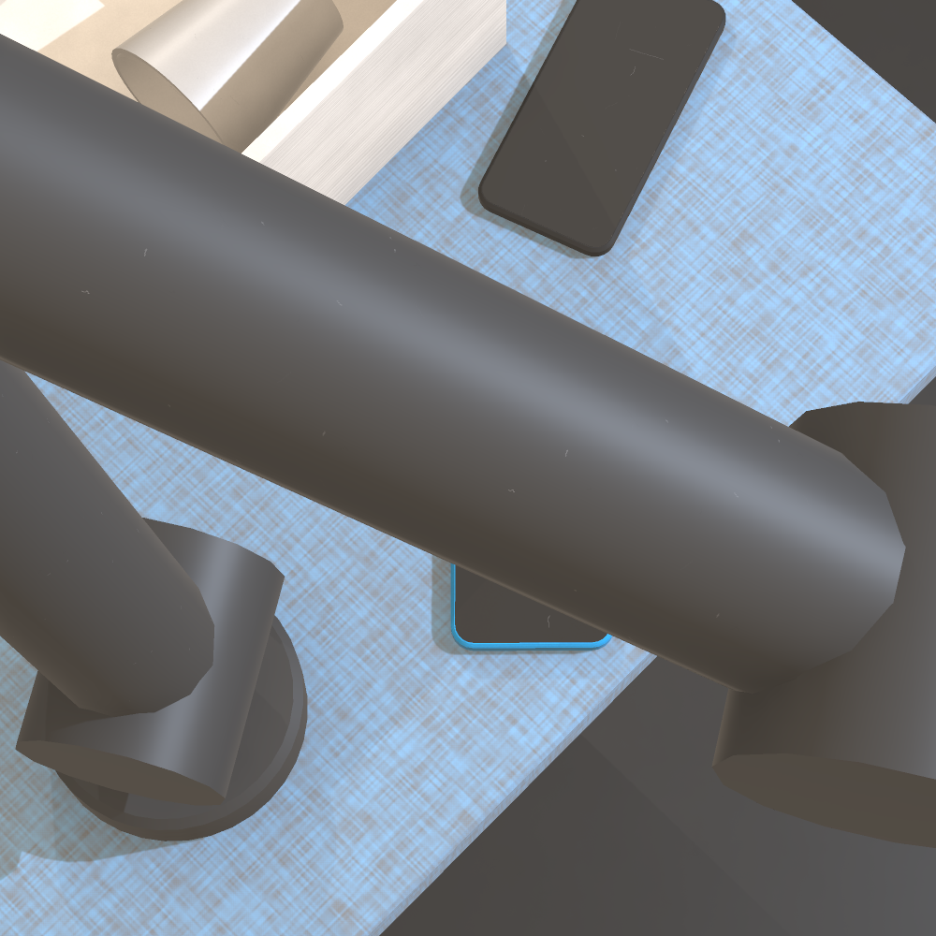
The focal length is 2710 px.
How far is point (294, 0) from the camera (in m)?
1.23
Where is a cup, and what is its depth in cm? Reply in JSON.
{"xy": [226, 62], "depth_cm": 121.5}
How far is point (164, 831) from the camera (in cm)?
115.7
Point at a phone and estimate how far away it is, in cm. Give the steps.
Location: (599, 117)
Edges: (538, 74), (667, 139)
Apparent size = √((667 - 538)² + (139 - 74)²) = 144 px
Actual size ≈ 6.9 cm
Depth = focal length · actual size / apparent size = 2710 · 6.9 / 144 = 129.9 cm
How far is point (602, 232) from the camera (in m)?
1.26
